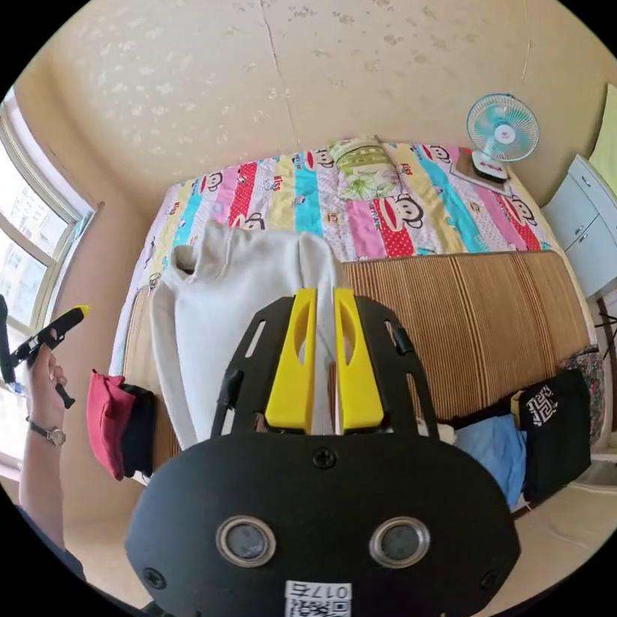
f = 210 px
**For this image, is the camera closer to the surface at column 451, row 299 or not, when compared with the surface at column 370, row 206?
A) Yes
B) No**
A)

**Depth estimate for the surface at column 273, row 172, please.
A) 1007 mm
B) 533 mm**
A)

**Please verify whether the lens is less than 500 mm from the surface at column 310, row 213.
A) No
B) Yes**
A)

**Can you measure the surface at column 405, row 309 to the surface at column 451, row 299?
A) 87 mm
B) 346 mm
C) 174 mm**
C)

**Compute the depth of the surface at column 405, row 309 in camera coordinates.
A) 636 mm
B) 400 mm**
A)

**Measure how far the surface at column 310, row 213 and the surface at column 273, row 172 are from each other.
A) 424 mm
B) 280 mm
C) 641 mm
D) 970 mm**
A)

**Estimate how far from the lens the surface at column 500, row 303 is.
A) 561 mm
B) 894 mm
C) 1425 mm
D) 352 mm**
A)

